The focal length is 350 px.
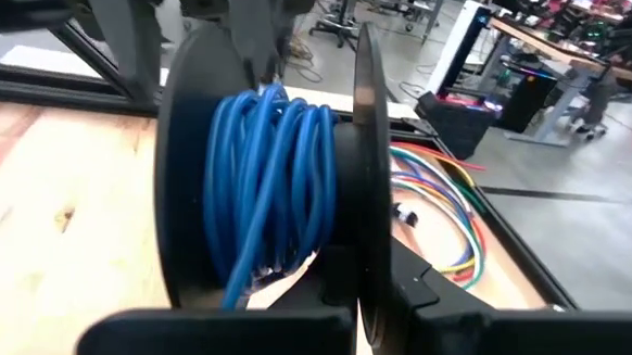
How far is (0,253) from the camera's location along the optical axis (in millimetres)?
321

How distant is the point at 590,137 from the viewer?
342.4 cm

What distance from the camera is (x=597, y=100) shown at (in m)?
2.943

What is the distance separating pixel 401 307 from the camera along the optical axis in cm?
6.3

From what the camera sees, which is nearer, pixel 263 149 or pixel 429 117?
pixel 263 149

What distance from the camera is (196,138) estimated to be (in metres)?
0.085

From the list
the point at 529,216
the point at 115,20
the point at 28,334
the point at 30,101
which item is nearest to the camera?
the point at 115,20

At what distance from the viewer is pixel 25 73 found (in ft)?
1.732

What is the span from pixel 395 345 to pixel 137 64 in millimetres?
104

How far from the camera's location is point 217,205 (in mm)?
87

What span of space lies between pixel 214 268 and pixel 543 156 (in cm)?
332.3

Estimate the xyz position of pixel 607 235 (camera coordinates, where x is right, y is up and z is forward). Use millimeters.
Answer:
(1826, -361, 2115)

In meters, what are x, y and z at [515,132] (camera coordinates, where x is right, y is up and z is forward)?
(1.776, 0.396, 3.049)

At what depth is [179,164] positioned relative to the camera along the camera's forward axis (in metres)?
0.078

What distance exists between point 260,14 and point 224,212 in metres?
0.068

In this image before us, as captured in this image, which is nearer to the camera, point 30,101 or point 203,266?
point 203,266

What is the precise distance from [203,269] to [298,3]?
12.5 cm

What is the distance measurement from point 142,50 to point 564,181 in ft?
10.156

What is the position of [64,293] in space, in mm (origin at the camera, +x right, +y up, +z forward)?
(-216, -100, 304)

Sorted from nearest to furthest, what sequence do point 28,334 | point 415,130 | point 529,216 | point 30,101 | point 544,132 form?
1. point 28,334
2. point 30,101
3. point 415,130
4. point 529,216
5. point 544,132

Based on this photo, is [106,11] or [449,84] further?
[449,84]

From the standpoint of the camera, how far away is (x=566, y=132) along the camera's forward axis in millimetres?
3388

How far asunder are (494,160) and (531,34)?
3.623 feet
